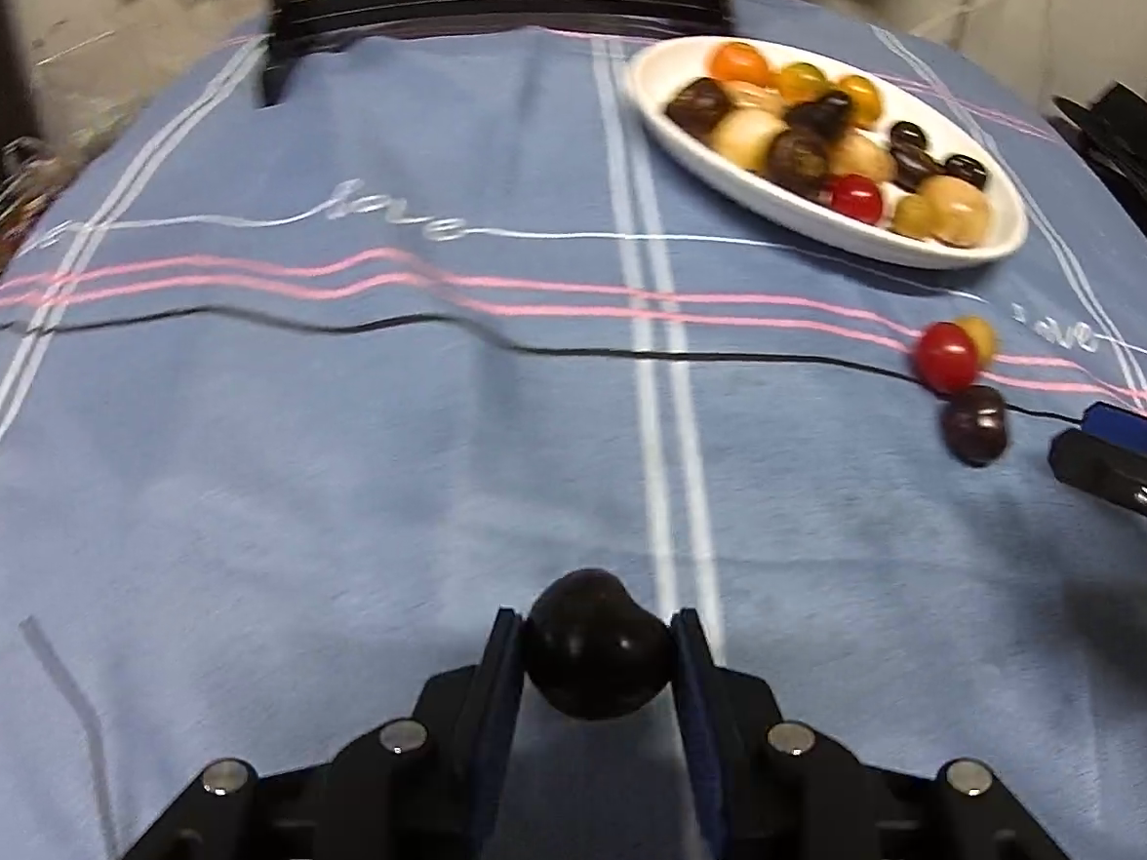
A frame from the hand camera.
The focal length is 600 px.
will need to grip the dark round fruit near (x=596, y=651), how wide is it
1.2 in.
How far do you reckon the dark red tomato near (x=943, y=356) is from the dark round fruit near (x=596, y=651)?
8.0 in.
What's the range from the camera to the dark round fruit near (x=596, y=651)?
4.3 in.
Give me the range from the camera to the dark red tomato near (x=943, y=356).
8.7 in.
